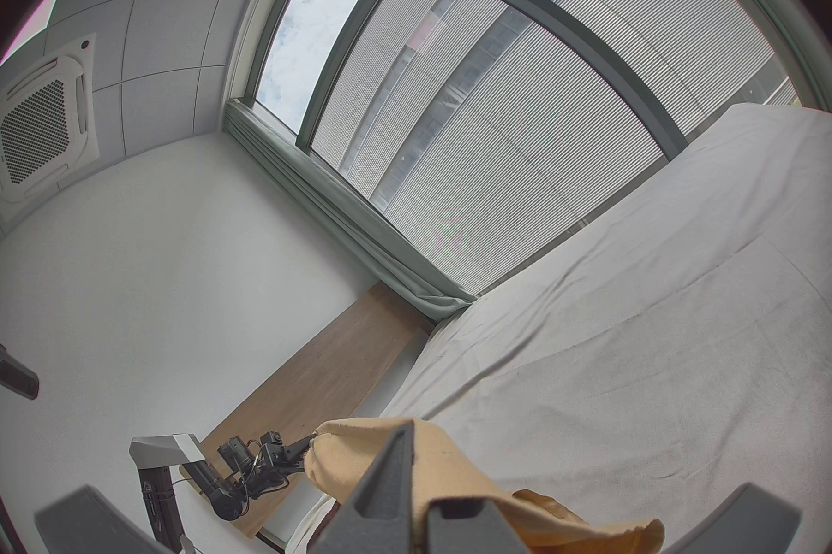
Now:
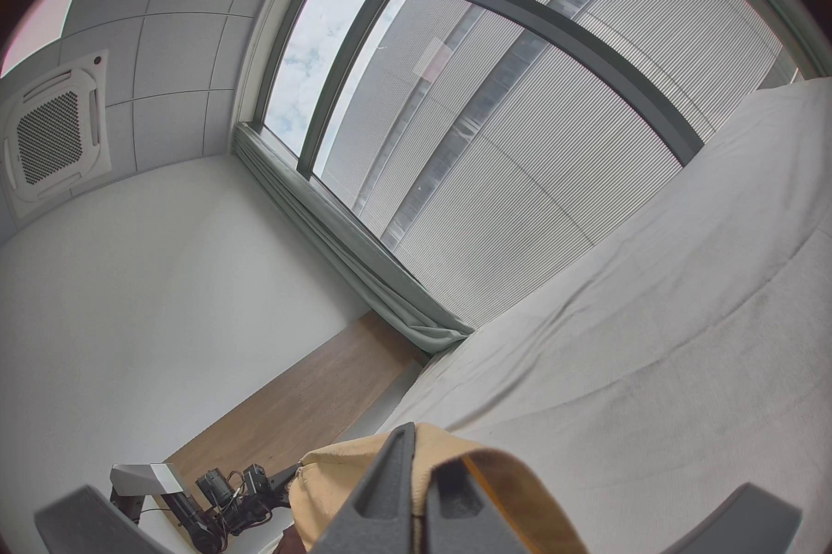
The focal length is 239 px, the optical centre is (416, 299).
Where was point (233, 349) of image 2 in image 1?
[253, 327]
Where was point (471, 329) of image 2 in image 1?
[473, 297]
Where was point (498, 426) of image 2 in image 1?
[521, 368]
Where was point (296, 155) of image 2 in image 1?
[294, 131]
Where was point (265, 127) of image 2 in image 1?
[256, 103]
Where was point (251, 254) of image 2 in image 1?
[257, 233]
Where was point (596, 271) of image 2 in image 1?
[589, 248]
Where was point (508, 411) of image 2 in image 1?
[529, 357]
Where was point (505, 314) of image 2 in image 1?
[507, 283]
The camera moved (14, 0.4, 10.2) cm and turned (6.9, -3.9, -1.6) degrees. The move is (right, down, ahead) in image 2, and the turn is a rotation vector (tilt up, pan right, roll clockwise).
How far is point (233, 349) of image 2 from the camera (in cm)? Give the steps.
In image 1: (253, 327)
Lens distortion: too large to triangulate
Estimated depth ≈ 96.2 cm
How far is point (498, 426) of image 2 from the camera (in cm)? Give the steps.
In image 1: (521, 368)
Lens distortion: too large to triangulate
Estimated depth ≈ 39.9 cm
